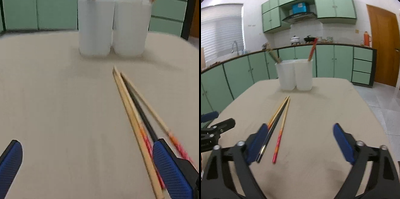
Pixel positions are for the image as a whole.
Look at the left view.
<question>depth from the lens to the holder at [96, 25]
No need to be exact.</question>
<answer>about 33 centimetres</answer>
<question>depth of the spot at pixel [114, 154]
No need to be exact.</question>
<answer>about 19 centimetres</answer>
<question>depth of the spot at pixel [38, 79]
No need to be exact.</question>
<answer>about 30 centimetres</answer>
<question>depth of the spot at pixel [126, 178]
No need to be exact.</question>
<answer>about 17 centimetres</answer>
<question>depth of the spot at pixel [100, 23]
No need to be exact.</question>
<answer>about 33 centimetres</answer>
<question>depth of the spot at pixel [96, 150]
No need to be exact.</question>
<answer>about 20 centimetres</answer>
